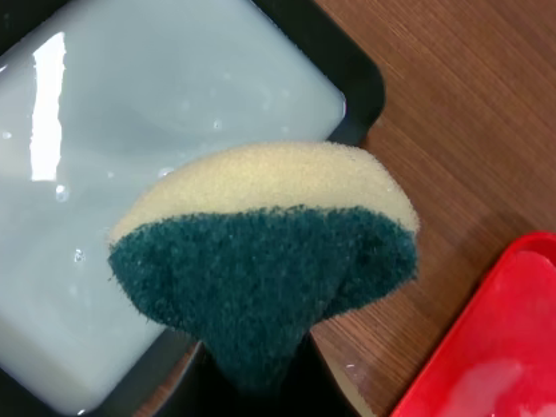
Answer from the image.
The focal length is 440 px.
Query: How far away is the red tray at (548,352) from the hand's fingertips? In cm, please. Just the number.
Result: 32.2
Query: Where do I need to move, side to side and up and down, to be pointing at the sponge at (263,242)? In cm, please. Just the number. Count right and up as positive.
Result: [+0.2, +3.7]
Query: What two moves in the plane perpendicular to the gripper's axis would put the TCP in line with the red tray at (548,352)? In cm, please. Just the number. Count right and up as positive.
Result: [+21.3, -18.2]
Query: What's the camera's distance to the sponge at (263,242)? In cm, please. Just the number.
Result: 6.1
